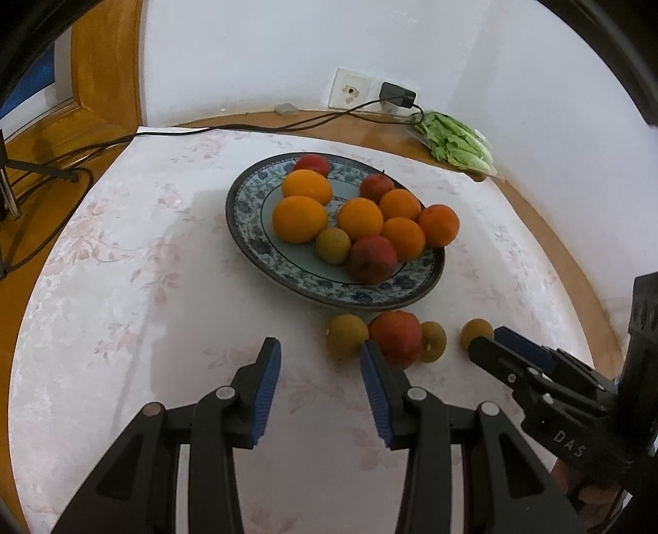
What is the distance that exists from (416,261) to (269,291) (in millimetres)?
115

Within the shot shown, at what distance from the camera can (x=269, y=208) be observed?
0.189m

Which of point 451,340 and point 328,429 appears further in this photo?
point 451,340

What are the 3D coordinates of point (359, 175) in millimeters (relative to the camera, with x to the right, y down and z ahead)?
(42, -107, 238)

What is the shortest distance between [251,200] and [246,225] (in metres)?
0.031

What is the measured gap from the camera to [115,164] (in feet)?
0.647

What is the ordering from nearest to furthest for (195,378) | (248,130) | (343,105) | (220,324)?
(195,378)
(220,324)
(248,130)
(343,105)

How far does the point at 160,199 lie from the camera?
0.177 metres

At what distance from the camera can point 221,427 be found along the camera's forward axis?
63 mm

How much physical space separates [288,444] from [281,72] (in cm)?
46.8

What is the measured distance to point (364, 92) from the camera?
0.402m

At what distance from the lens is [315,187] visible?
17.4 cm

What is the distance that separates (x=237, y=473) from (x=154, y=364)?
7.1cm

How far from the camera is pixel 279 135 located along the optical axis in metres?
0.298

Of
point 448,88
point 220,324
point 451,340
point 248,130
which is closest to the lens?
point 220,324

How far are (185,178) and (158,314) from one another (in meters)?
0.141

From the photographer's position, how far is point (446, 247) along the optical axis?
0.222 meters

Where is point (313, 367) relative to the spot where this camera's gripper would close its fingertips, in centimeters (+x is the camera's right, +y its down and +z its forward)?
(-0.2, 1.2, 0.1)

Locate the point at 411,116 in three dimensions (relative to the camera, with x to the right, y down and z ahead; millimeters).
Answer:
(179, -314, 384)

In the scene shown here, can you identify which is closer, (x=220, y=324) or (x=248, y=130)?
(x=220, y=324)

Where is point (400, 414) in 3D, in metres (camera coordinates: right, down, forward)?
(0.026, 0.042, 0.068)

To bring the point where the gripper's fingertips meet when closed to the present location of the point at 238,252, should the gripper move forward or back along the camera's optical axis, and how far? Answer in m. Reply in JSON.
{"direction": "forward", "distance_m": 0.034}

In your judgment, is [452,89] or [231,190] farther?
[452,89]

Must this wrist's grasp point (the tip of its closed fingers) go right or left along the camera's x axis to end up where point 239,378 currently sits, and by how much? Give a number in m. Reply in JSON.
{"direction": "left", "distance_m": 0.031}

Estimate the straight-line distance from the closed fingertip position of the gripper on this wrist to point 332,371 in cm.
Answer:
1.7

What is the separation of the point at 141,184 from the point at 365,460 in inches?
10.95

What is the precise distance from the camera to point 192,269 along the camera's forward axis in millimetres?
148
